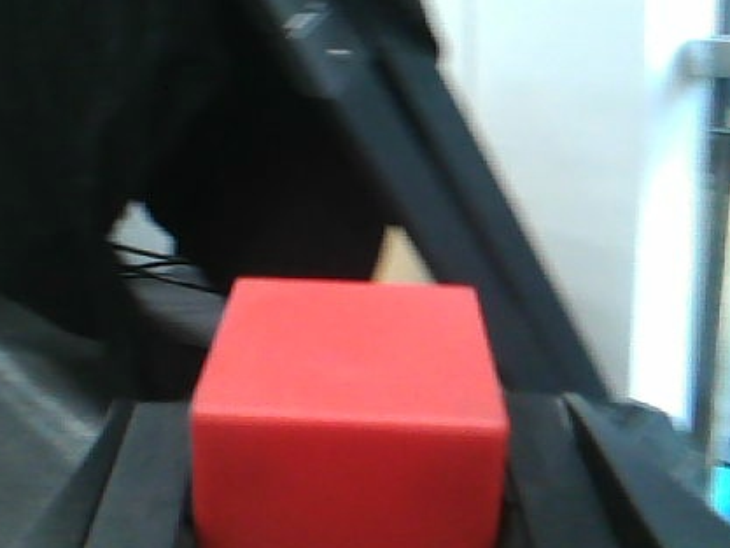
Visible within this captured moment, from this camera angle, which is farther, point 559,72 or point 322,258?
point 559,72

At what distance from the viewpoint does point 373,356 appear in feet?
0.311

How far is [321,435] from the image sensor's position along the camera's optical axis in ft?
0.276

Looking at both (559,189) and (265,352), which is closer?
(265,352)

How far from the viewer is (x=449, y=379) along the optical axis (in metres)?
0.092

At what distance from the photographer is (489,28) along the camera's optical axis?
1324 millimetres

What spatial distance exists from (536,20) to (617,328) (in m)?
0.472

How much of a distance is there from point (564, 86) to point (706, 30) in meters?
0.205

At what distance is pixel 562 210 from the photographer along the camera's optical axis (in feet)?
4.352

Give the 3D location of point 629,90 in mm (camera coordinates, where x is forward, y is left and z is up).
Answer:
(1209, -367, 257)

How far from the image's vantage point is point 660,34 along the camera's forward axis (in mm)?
1176

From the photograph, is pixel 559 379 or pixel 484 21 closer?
pixel 559 379

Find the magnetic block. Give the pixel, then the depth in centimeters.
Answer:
(347, 510), 8.8 centimeters

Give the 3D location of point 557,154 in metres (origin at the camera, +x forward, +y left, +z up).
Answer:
(1.308, -0.290, 0.180)

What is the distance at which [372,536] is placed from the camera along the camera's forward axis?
0.089 metres

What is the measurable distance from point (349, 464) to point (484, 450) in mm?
13

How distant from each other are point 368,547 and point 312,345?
0.021 m

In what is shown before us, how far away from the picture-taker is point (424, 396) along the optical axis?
88 millimetres
